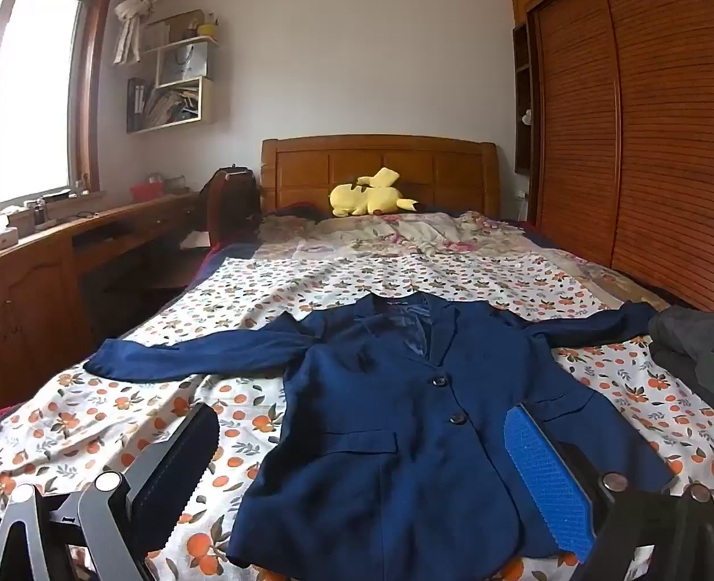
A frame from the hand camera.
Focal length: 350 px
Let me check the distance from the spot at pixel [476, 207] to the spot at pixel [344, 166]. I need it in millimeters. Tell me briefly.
Looks like 848 millimeters.
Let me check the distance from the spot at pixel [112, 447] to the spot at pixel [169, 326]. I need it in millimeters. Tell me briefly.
Looks like 448 millimeters.
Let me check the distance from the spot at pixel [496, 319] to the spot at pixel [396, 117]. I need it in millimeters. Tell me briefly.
Looks like 1741 millimeters.
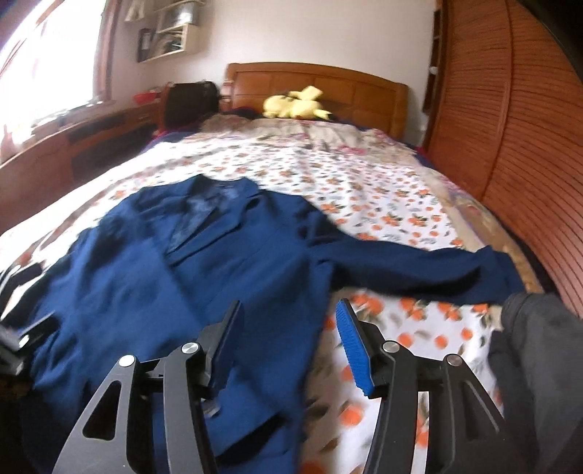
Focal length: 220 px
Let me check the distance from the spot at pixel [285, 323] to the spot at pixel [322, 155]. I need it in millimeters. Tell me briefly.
Looks like 759 millimeters.
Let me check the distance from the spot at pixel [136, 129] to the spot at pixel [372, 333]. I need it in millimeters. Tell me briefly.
Looks like 1835 millimeters.
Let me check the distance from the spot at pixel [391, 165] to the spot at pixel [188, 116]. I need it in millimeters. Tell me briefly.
Looks like 1265 millimeters.
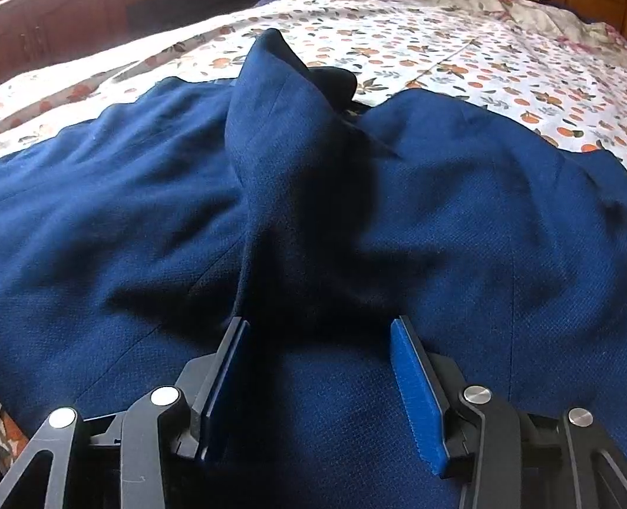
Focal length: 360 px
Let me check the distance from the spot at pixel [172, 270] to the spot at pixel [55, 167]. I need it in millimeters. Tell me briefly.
Looks like 151 millimeters.
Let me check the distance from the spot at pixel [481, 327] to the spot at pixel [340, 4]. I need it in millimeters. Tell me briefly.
Looks like 1114 millimeters.
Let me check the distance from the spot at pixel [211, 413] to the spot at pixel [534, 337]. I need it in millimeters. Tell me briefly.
Looks like 106 millimeters.
